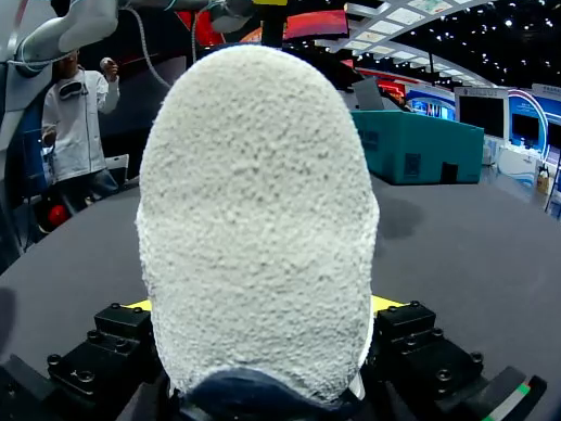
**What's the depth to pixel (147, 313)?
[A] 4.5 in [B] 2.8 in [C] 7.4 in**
B

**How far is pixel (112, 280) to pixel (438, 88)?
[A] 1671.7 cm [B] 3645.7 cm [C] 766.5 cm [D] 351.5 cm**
C

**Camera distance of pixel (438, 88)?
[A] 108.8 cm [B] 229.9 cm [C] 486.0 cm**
C

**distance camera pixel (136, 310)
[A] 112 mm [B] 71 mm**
B

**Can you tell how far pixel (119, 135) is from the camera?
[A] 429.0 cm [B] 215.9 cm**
B

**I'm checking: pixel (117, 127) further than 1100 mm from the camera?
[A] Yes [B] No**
A

